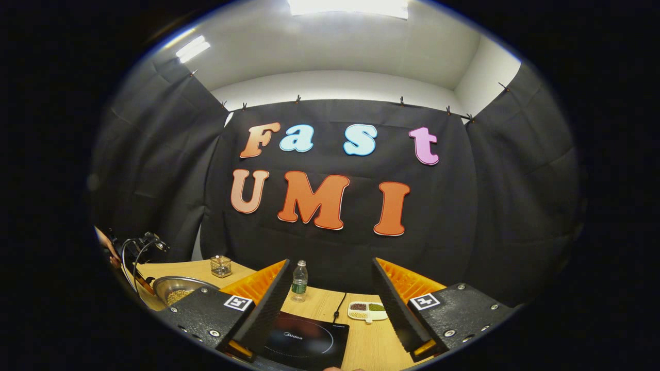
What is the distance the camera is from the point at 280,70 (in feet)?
5.308

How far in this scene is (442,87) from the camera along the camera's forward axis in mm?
1463

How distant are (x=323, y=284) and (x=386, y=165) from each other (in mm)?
754

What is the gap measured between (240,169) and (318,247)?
66.5 centimetres

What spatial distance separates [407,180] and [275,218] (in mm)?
688

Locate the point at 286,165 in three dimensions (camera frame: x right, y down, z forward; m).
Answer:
(-0.229, -0.138, 0.813)

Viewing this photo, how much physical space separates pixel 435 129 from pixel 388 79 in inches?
58.25

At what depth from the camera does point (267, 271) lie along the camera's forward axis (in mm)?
113

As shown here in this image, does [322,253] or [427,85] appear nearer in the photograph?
[322,253]

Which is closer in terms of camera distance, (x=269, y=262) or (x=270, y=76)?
(x=269, y=262)

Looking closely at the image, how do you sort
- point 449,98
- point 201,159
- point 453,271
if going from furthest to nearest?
point 449,98
point 201,159
point 453,271

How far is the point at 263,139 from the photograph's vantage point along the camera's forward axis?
86.1 centimetres

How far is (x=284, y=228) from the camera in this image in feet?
2.596

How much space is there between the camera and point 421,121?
0.750m

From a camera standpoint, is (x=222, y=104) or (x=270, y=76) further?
(x=270, y=76)

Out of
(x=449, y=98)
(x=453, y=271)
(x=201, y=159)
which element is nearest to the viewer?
(x=453, y=271)

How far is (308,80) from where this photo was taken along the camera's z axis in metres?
1.624

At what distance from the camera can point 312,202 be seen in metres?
0.768

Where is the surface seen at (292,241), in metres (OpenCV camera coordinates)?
(-0.202, 0.311, 0.793)

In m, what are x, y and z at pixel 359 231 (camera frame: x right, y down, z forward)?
(0.128, 0.227, 0.740)

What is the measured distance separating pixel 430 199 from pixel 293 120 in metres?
0.884

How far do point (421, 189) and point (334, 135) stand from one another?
1.714 ft

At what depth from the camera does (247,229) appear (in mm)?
830
